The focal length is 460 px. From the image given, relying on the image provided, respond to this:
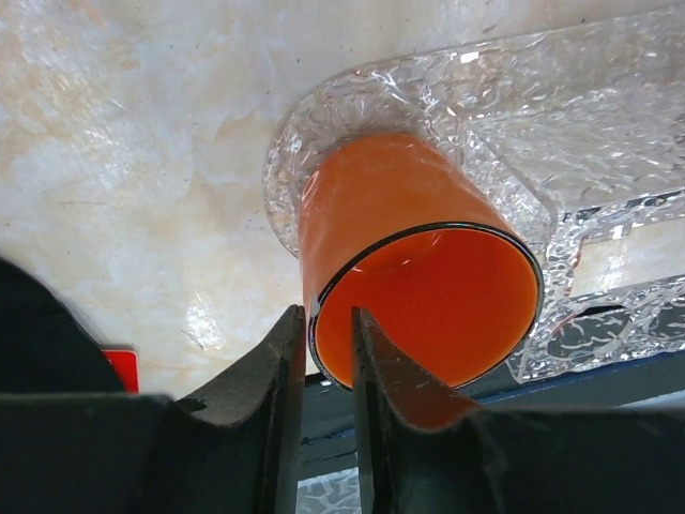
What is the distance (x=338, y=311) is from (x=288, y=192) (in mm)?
65

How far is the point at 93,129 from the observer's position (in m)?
0.195

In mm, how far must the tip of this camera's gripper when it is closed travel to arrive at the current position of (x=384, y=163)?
72

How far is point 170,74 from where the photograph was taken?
7.35 inches

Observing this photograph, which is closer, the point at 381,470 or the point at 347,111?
the point at 381,470

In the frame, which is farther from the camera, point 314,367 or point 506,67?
point 314,367

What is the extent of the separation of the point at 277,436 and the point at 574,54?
0.697 ft

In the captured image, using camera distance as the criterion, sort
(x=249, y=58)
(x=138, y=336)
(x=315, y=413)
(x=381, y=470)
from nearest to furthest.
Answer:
(x=381, y=470) → (x=249, y=58) → (x=138, y=336) → (x=315, y=413)

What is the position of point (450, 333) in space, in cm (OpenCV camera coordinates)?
(4.8, 3.4, 20.8)

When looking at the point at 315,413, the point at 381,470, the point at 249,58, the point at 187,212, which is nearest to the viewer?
the point at 381,470

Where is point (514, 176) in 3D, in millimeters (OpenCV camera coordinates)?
(65, -31, 177)

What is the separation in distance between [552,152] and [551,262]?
4.7 centimetres

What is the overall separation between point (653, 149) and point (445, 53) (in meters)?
0.089

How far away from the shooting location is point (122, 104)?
191mm

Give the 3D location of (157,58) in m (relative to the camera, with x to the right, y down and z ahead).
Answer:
(-0.074, -0.080, 0.182)

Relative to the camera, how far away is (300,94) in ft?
0.659

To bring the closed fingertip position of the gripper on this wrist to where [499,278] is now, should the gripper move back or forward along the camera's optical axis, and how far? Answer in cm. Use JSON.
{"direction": "forward", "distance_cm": 4.3}

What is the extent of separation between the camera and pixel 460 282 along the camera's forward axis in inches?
8.53

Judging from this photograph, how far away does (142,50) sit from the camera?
0.180 m

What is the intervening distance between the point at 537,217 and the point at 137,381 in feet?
0.838

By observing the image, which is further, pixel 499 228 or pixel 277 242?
pixel 277 242

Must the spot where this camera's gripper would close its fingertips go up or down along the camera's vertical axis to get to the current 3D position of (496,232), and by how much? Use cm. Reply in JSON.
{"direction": "up", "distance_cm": 2.7}

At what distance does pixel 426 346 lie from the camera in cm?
20.9

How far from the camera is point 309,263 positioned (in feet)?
0.562

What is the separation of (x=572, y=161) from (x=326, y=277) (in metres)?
0.103

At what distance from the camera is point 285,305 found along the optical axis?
0.274 metres

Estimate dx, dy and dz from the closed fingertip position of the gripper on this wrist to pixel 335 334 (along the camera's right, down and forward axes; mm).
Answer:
(2, 12, 36)
